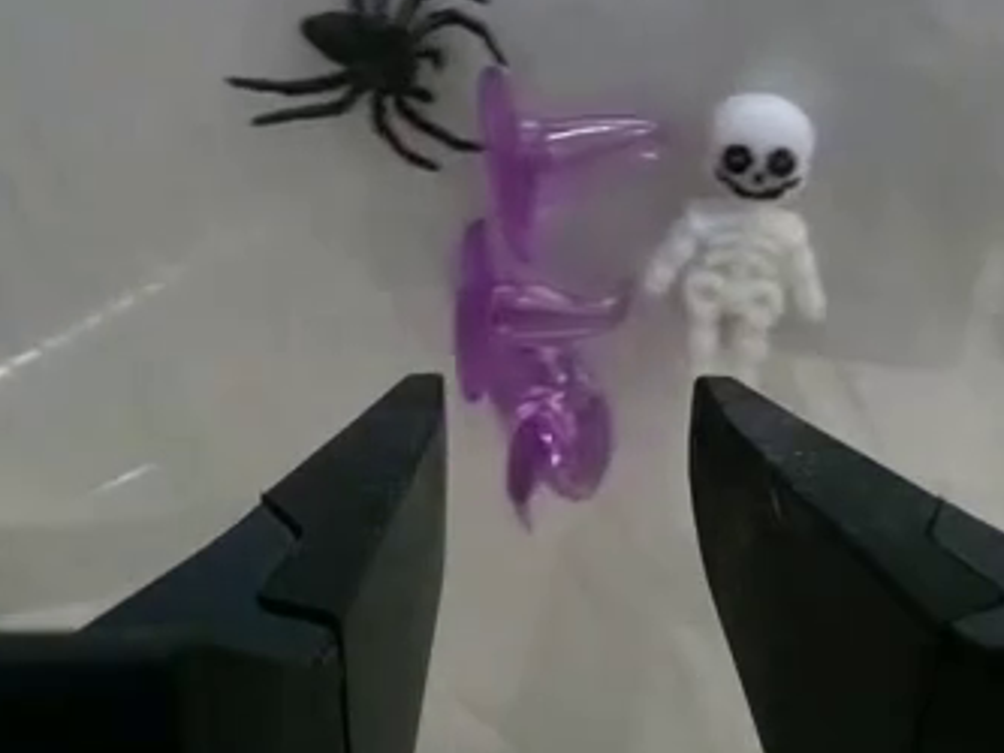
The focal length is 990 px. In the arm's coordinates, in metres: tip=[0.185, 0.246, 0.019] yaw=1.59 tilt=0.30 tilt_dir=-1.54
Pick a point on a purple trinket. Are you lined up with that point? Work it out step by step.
Purple trinket: pixel (535, 302)
Spot straight below the gripper: (627, 360)
Error right in the image ≈ -0.012 m
Error up in the image ≈ 0.007 m
Image right, in the arm's axes = (cos(yaw), sin(yaw)) = (cos(1.59), sin(1.59)) = (-0.019, 1.000)
Image up, in the arm's axes = (-sin(yaw), cos(yaw)) = (-1.000, -0.019)
Move = error right × image right + error up × image up = -0.012 × (-0.019, 1.000) + 0.007 × (-1.000, -0.019) = (-0.007, -0.012) m
New position = tip + move = (0.185, 0.246) + (-0.007, -0.012) = (0.178, 0.234) m
Distance to move = √((-0.007)² + (-0.012)²) = 0.014 m
Lined up (within 0.02 m)? 0.014 < 0.02, so yes
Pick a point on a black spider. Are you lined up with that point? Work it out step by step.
Black spider: pixel (366, 40)
Spot straight below the gripper: (627, 360)
Error right in the image ≈ -0.033 m
Error up in the image ≈ 0.040 m
Image right, in the arm's axes = (cos(yaw), sin(yaw)) = (cos(1.59), sin(1.59)) = (-0.019, 1.000)
Image up, in the arm's axes = (-sin(yaw), cos(yaw)) = (-1.000, -0.019)
Move = error right × image right + error up × image up = -0.033 × (-0.019, 1.000) + 0.040 × (-1.000, -0.019) = (-0.039, -0.034) m
New position = tip + move = (0.185, 0.246) + (-0.039, -0.034) = (0.146, 0.212) m
Distance to move = √((-0.039)² + (-0.034)²) = 0.052 m
Lined up (within 0.02 m)? 0.052 ≥ 0.02, so no
